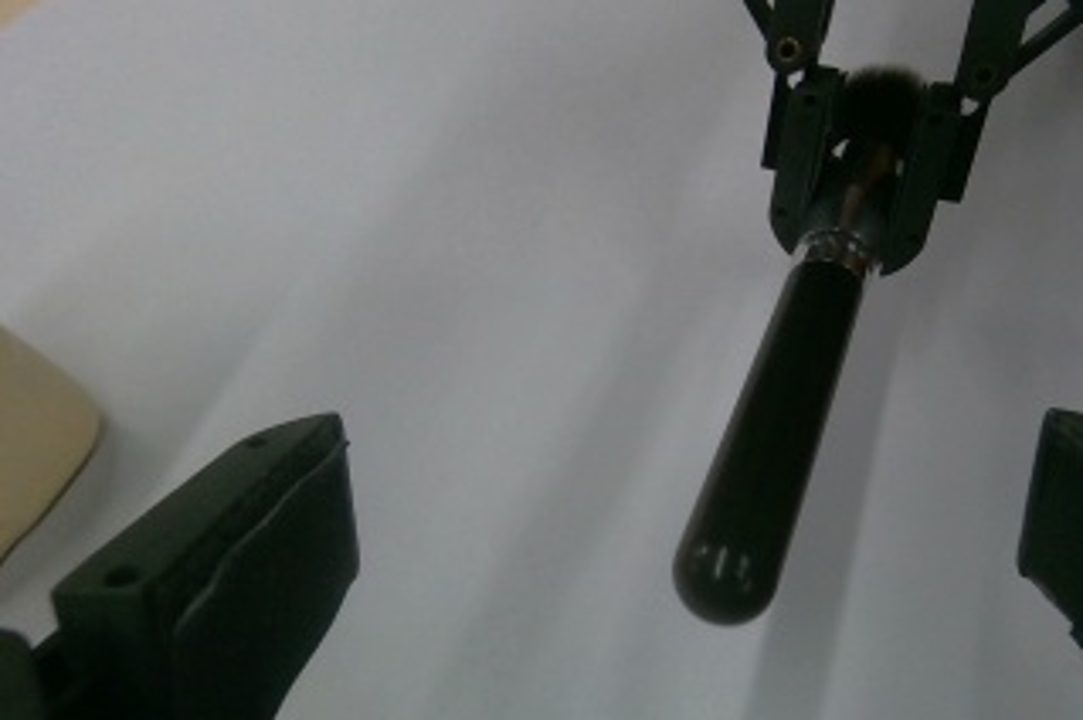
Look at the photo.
Q: Planning a pinch grasp on the black handle at x=748, y=504: how wide is it (millimetres)? No need to be exact. Use a full sentence.
A: The span of the black handle at x=748, y=504 from edge to edge is 15 mm.
Q: the depth at the black handle at x=748, y=504 (millimetres)? No need to be exact. Use a full sentence.
A: The camera sees the black handle at x=748, y=504 at a depth of 117 mm.
